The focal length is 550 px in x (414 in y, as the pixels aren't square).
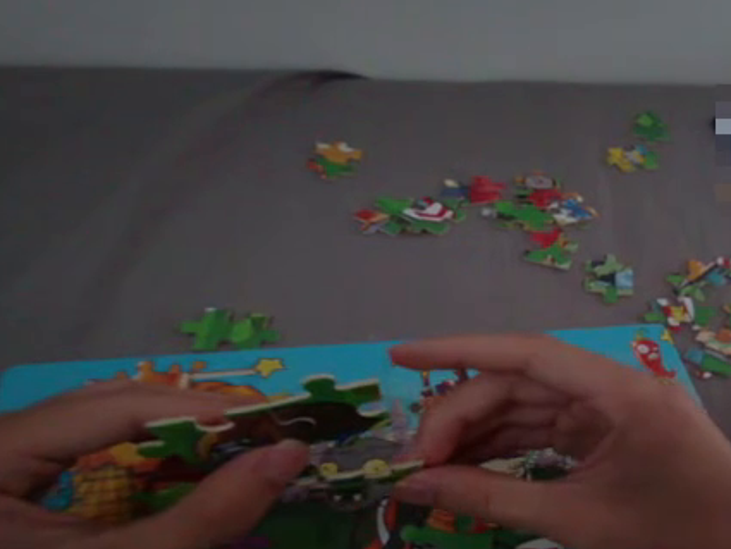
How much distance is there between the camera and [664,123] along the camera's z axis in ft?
1.278

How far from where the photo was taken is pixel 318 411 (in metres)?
0.149

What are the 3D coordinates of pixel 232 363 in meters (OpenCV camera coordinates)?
(-0.058, 0.054, 0.266)

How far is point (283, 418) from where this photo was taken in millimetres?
147

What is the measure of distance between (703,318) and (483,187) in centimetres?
16.7

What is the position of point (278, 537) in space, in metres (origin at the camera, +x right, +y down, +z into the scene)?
(-0.033, 0.129, 0.203)

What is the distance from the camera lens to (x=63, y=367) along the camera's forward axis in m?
0.271

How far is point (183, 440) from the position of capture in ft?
0.496

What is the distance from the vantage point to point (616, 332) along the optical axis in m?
0.266

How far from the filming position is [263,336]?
27.9 cm

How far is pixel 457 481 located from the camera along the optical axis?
0.152 metres

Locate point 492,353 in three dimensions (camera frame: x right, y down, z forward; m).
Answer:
(0.034, 0.029, 0.149)

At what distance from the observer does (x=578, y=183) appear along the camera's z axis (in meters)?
0.345
